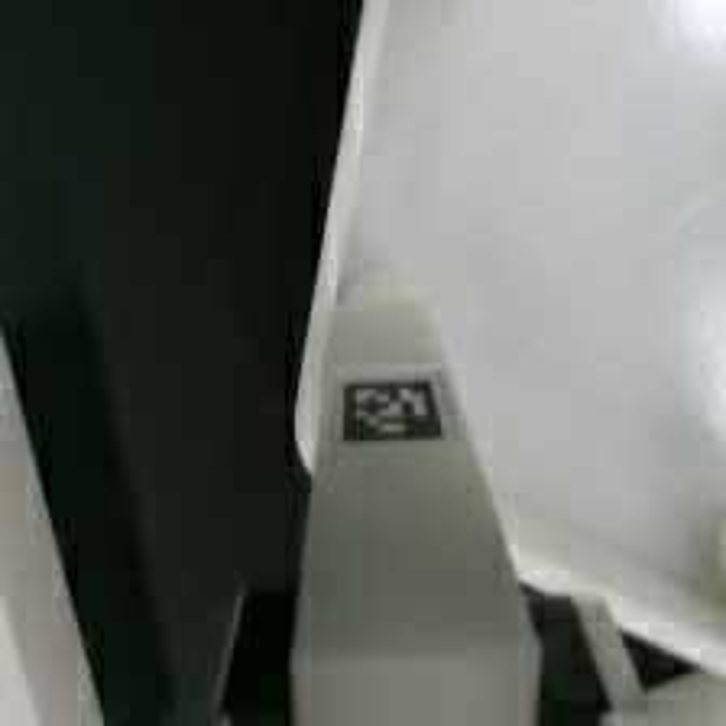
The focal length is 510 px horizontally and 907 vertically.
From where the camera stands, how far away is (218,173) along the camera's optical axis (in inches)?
7.06

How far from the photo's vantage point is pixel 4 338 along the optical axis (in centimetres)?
18.6

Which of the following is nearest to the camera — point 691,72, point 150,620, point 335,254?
point 335,254

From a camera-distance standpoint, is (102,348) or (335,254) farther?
(102,348)

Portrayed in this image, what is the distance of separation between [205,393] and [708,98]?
0.190 meters

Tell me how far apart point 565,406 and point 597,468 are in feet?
0.067

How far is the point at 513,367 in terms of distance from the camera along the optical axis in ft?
0.635

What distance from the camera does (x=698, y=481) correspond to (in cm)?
20.4

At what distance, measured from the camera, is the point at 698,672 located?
0.713 ft

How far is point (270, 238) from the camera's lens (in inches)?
7.22

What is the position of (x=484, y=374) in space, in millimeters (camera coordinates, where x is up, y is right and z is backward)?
(-4, 44, -193)

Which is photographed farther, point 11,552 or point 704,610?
point 704,610

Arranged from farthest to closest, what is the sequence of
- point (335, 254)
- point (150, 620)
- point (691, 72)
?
point (150, 620) > point (691, 72) > point (335, 254)

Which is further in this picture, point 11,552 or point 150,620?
point 150,620

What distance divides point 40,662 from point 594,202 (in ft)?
0.722

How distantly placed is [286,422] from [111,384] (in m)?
0.065

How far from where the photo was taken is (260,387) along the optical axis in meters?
0.192

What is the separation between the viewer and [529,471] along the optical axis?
7.89 inches

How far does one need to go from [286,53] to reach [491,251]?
0.268ft

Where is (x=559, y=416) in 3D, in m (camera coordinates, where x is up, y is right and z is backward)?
(-0.013, 0.073, -0.197)

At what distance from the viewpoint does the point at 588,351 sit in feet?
0.635

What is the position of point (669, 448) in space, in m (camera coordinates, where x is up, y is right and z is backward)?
(-0.020, 0.118, -0.201)
